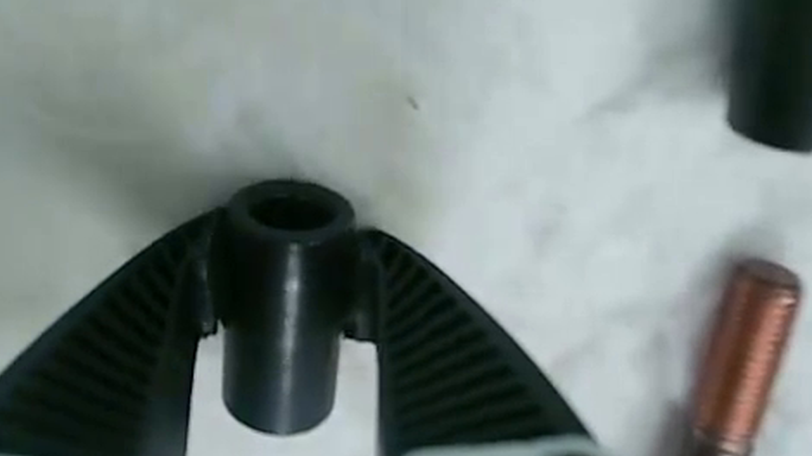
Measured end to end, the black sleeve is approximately 4.1 cm.
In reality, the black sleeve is 2.3 cm wide.
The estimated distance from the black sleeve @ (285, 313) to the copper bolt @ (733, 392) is 7.0 cm.
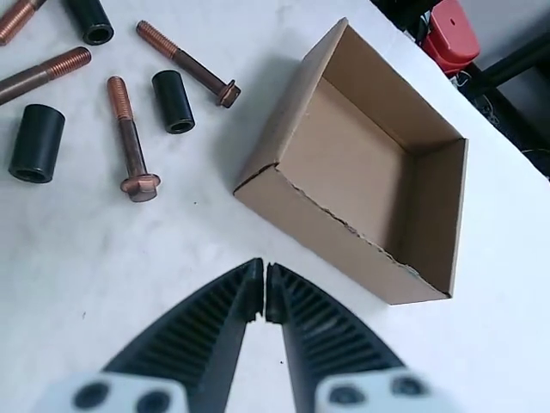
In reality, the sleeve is 1.6 cm wide.
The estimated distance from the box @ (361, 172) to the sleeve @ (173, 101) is 16.0 cm.
